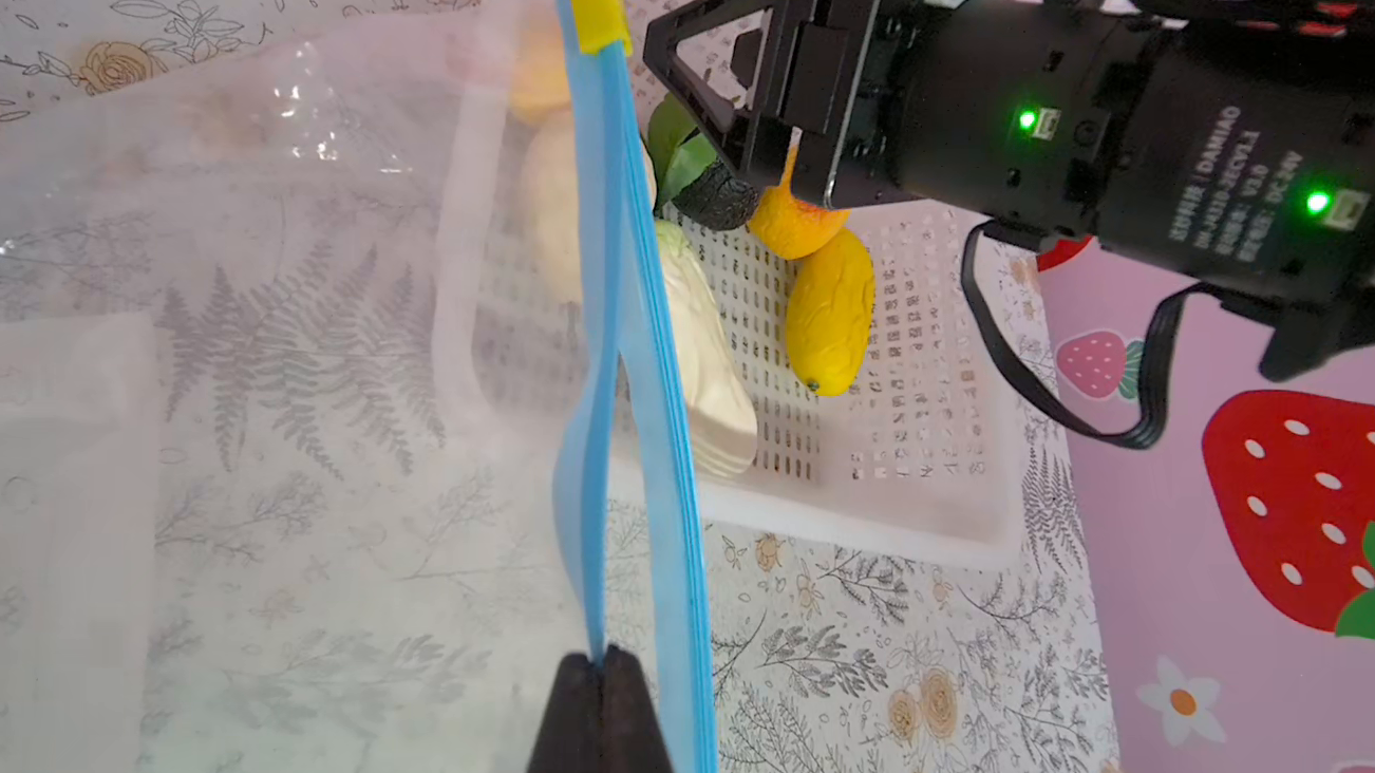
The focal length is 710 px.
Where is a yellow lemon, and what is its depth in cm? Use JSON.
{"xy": [831, 304], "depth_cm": 44.3}
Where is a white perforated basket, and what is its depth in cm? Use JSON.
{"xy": [880, 468], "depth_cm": 45.6}
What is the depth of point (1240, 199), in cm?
16.0
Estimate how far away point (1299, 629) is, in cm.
56.0
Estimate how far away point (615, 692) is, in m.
0.084
